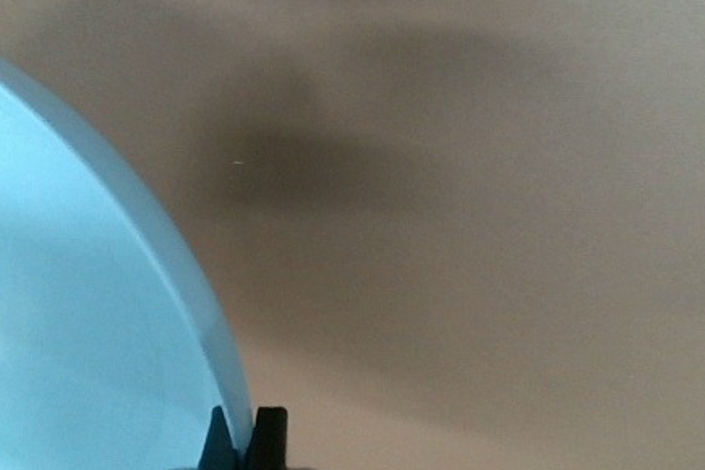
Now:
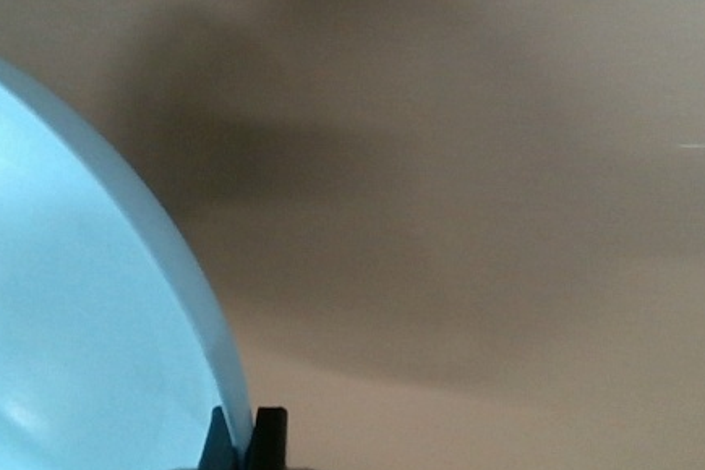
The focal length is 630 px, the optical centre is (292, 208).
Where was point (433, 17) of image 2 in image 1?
[68, 43]
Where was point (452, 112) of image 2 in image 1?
[90, 117]
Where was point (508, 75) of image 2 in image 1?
[120, 92]
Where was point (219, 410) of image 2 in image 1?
on the gripper
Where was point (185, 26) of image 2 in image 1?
out of view
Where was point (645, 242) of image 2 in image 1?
[230, 233]
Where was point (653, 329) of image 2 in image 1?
[250, 307]
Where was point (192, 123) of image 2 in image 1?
out of view
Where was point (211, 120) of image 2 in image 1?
out of view
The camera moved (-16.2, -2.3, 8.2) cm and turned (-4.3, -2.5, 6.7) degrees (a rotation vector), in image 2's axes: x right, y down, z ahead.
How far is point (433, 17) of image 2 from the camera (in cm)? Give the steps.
In image 1: (68, 43)
Lens distortion: small
Without the rotation = (68, 43) rotated by (4.3, 2.5, -6.7) degrees = (74, 21)
Parallax in x = 74 - 433 = -359 px
Pixels from centre = 74 - 292 = -218 px
Depth = (focal length * move right - pixels from centre * move ahead) / parallax = (630 * (-16.2) - (-218) * 8.2) / (-359) = (-10206 - (-1787.6)) / (-359) = -8418.4 / (-359) = 23.4 cm
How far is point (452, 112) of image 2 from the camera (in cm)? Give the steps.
In image 1: (90, 117)
Lens distortion: small
Without the rotation = (90, 117) rotated by (4.3, 2.5, -6.7) degrees = (106, 92)
Parallax in x = 106 - 452 = -346 px
Pixels from centre = 106 - 292 = -186 px
Depth = (focal length * move right - pixels from centre * move ahead) / parallax = (630 * (-16.2) - (-186) * 8.2) / (-346) = (-10206 - (-1525.2)) / (-346) = -8680.8 / (-346) = 25.1 cm
